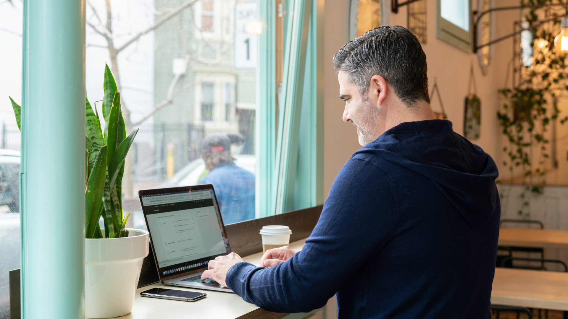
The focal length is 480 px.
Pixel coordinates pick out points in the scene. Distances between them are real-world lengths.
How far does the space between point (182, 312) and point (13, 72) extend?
2.31 ft

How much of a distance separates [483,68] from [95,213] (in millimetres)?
4553

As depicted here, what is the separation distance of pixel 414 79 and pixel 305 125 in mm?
1111

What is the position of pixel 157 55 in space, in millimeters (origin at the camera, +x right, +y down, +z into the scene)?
(-433, -358, 1656)

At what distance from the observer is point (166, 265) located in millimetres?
1325

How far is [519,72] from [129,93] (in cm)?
559

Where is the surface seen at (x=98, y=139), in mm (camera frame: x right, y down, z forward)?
(-403, -43, 1048)

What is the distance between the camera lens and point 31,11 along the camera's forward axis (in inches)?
33.2

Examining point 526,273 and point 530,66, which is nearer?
point 526,273

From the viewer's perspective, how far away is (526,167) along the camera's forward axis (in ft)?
20.5

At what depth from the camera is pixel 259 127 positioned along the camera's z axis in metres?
2.09

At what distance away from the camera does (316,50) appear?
2.12m

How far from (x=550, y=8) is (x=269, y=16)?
511 cm

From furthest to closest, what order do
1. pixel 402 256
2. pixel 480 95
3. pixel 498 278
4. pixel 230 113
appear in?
pixel 480 95 > pixel 498 278 > pixel 230 113 > pixel 402 256

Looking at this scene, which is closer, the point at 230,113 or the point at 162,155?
the point at 162,155

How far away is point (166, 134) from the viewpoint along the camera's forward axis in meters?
1.70

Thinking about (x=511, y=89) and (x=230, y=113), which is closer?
(x=230, y=113)

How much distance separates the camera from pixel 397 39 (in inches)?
42.2

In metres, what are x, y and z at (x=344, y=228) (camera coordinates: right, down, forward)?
(0.12, 0.13, 0.93)

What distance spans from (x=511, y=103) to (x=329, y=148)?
4051mm

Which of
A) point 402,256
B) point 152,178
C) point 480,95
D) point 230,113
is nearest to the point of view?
point 402,256

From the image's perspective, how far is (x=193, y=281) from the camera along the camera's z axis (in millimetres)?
1312

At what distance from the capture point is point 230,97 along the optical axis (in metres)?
1.97
